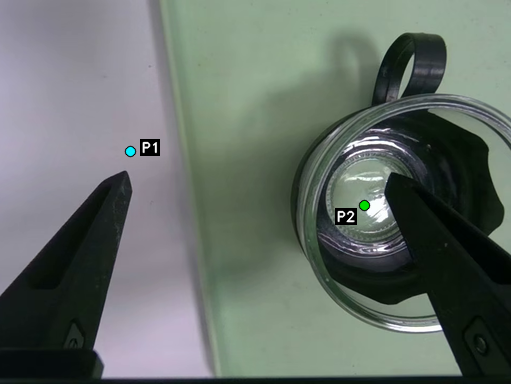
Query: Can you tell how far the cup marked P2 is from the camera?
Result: 160mm
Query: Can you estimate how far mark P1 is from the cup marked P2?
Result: 110mm
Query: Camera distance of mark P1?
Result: 154mm
